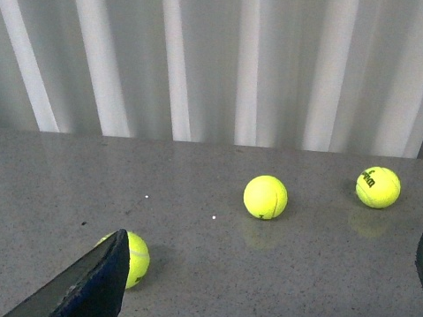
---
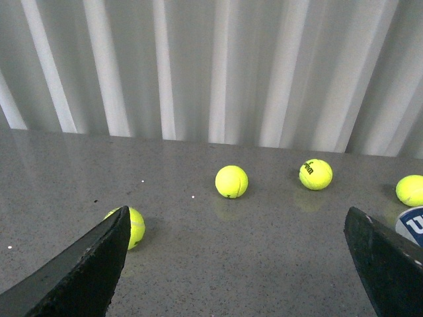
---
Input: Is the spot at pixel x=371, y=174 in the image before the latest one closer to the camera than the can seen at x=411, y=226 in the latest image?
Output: No.
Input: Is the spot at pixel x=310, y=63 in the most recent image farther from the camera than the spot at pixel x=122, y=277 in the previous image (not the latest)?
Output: Yes.
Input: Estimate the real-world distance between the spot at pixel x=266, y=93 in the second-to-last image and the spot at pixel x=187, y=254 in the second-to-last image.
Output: Approximately 36.6 cm.
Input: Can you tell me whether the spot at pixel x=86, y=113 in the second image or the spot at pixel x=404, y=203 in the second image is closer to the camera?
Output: The spot at pixel x=404, y=203 in the second image.
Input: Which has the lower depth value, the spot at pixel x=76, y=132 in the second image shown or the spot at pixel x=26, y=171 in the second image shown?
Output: The spot at pixel x=26, y=171 in the second image shown.
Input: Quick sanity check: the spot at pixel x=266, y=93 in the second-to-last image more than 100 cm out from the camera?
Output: No.
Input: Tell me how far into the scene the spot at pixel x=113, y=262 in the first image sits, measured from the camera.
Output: Approximately 9.0 cm.
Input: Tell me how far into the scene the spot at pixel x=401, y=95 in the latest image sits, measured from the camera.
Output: Approximately 64.7 cm.
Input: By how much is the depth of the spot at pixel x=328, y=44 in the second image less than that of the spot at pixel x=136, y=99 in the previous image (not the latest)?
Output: 14.3 cm.
